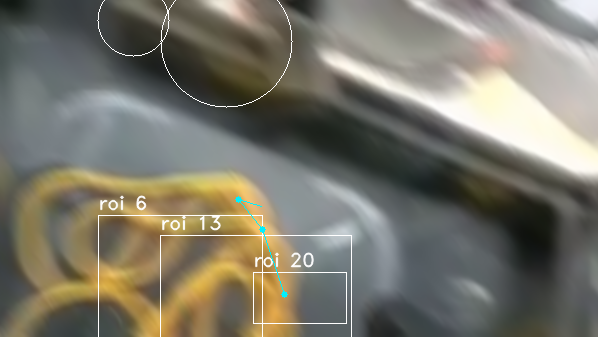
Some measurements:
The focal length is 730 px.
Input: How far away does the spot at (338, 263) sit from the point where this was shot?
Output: 11.1 inches.
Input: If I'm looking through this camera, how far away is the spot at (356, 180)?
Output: 11.9 inches.
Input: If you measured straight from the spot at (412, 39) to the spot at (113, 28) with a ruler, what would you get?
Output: 4.4 inches.
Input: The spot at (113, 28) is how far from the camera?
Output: 10.7 inches.
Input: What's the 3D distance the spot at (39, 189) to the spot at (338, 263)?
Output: 4.5 inches.
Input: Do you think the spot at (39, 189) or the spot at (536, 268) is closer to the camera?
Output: The spot at (39, 189).
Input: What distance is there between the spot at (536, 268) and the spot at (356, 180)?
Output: 3.4 inches.
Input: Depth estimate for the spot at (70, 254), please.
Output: 9.4 inches.
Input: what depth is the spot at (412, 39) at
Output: 9.1 inches.
